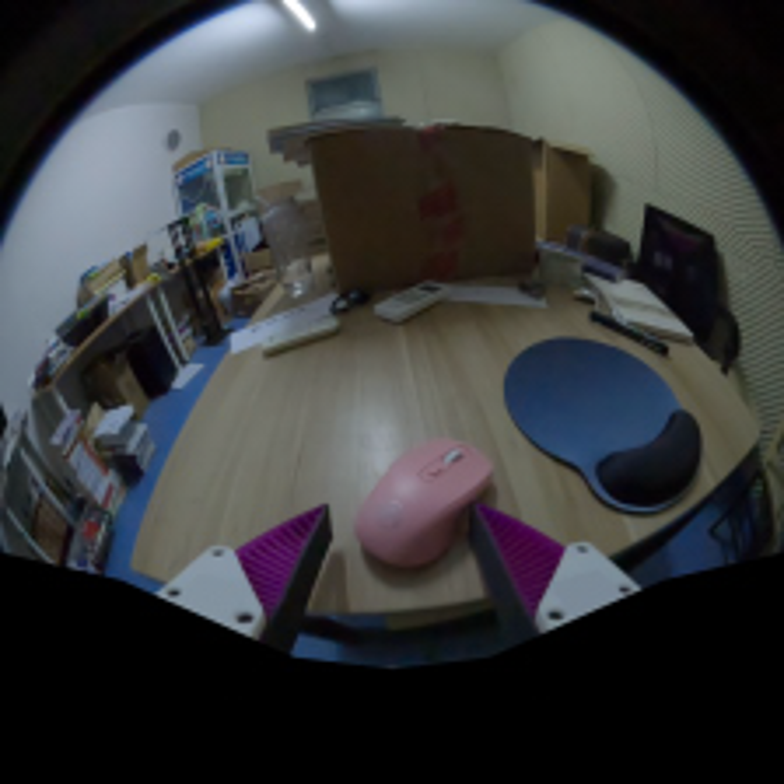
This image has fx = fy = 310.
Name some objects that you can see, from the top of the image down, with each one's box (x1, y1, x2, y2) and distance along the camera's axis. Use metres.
cardboard box: [308, 126, 536, 290]; 0.456 m
cardboard box: [532, 140, 592, 242]; 1.425 m
clear plastic bottle: [262, 200, 312, 298]; 0.518 m
cardboard box: [245, 248, 273, 276]; 2.684 m
cardboard box: [231, 273, 276, 318]; 2.430 m
white remote control: [374, 280, 448, 322]; 0.451 m
white paper sheet: [448, 284, 546, 308]; 0.489 m
white paper sheet: [231, 294, 336, 354]; 0.487 m
white remote control: [262, 315, 340, 354]; 0.429 m
dark blue mouse pad: [504, 340, 700, 514]; 0.265 m
pink computer mouse: [357, 438, 494, 567]; 0.166 m

